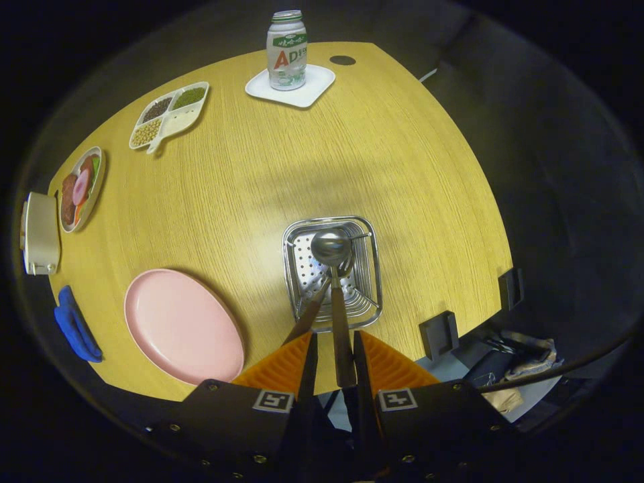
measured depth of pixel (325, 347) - 25.4 cm
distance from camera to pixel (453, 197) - 28.3 cm
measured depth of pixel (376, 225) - 27.1 cm
